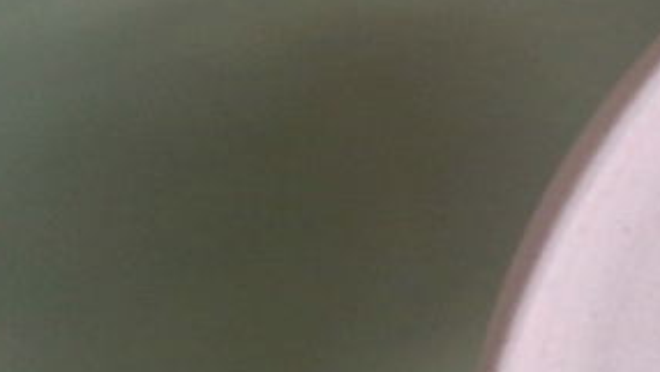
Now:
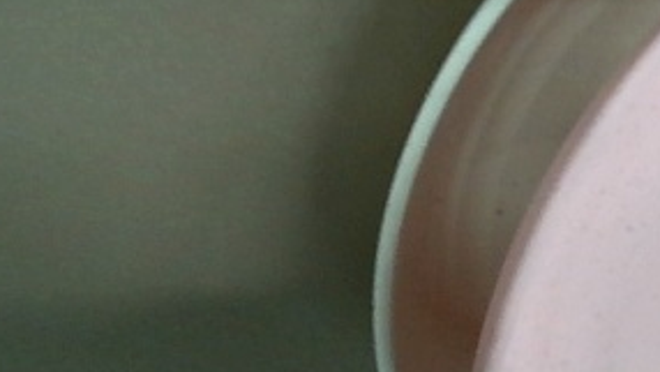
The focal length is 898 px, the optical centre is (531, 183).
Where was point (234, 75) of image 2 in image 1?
out of view
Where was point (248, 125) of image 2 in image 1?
out of view
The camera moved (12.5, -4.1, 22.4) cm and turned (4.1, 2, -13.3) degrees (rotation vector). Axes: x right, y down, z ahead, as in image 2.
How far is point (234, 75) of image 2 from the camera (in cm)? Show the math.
In image 1: out of view, so can't triangulate
Depth ~ 15.7 cm
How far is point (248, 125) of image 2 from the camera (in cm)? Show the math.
In image 1: out of view, so can't triangulate
Depth ~ 16.1 cm
